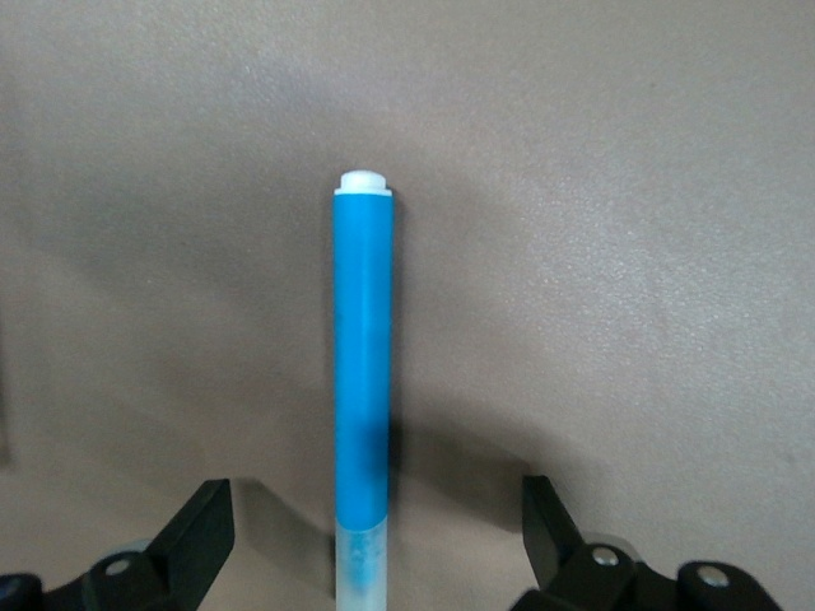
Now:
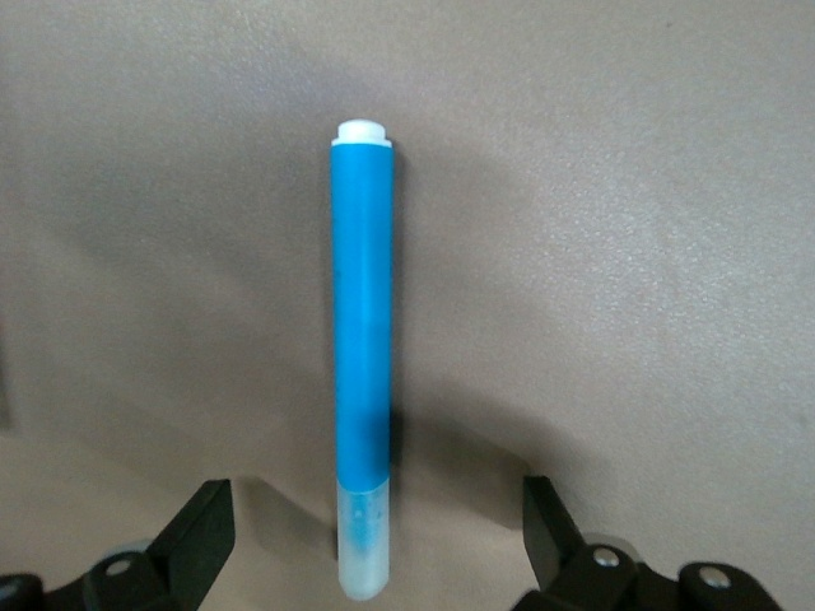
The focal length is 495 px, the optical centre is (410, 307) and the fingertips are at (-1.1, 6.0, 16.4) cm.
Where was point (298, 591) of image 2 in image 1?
out of view
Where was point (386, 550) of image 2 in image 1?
[384, 587]
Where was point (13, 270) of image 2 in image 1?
[16, 289]
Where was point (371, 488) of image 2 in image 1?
[369, 527]
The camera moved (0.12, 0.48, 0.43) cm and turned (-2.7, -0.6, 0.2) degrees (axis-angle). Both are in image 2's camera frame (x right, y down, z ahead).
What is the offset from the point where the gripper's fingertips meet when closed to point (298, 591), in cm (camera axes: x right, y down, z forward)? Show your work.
Same point in image 1: out of view, so can't triangulate
Depth ≈ 15.8 cm
Right of the camera = (x − centre x) × depth / focal length = (298 − 410) × 15.8 / 495 = -3.6 cm
Down from the camera = (y − centre y) × depth / focal length = (591 − 307) × 15.8 / 495 = 9.1 cm
Offset = (right, down, depth) − fingertips = (-3.6, 9.1, 15.8) − (-1.1, 6.0, 16.4) = (-2.5, 3.1, -0.6) cm
Would closing now pinch that exact spot? no
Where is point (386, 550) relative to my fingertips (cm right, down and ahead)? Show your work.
Same point in image 1: (384, 587)
Lens distortion: small
Corrected for the turn = (384, 587) rotated by (2.7, 0.6, -0.2) degrees = (391, 557)
Disparity in y = 557 − 550 = 7 px, too small to triangulate
Depth ≈ 14.5 cm
Right of the camera = (x − centre x) × depth / focal length = (386 − 410) × 14.5 / 495 = -0.7 cm
Down from the camera = (y − centre y) × depth / focal length = (550 − 307) × 14.5 / 495 = 7.1 cm
Offset = (right, down, depth) − fingertips = (-0.7, 7.1, 14.5) − (-1.1, 6.0, 16.4) = (0.4, 1.1, -1.9) cm
Would closing now pinch that exact spot? yes
